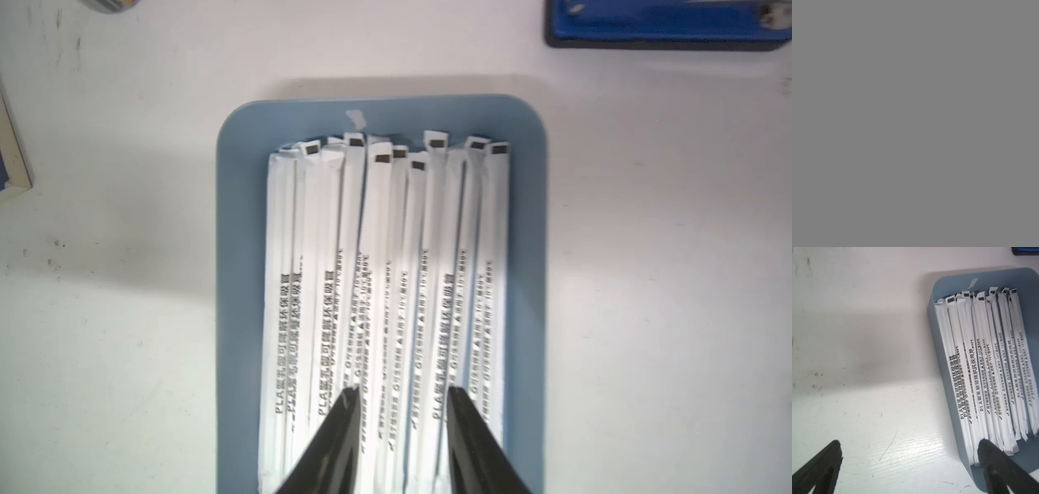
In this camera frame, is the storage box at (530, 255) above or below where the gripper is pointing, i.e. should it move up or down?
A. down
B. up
B. up
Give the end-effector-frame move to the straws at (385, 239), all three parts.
0.8 cm to the left, 0.9 cm up, 10.3 cm forward
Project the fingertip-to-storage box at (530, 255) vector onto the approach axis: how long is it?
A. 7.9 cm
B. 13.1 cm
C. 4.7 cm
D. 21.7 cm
A. 7.9 cm
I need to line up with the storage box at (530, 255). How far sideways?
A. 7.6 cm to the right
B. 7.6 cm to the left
A. 7.6 cm to the right
